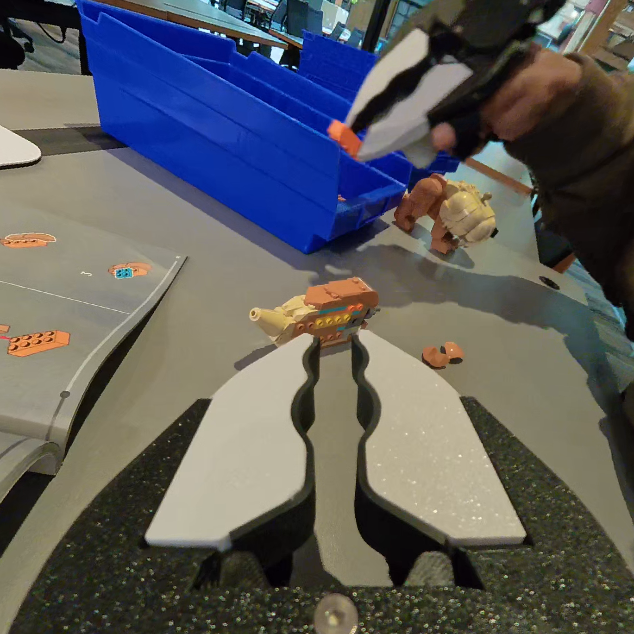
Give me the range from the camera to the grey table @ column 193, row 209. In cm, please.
36.9 cm
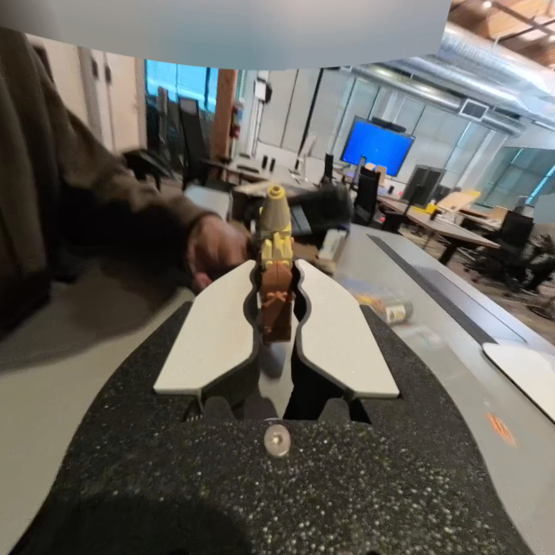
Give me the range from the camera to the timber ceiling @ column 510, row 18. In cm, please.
337.6 cm
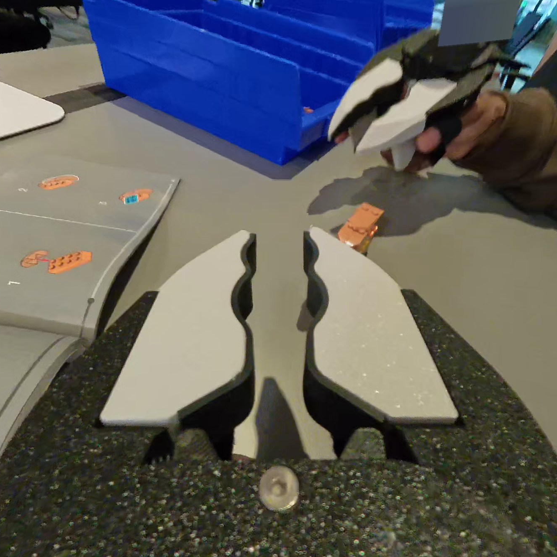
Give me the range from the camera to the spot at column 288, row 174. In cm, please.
35.0 cm
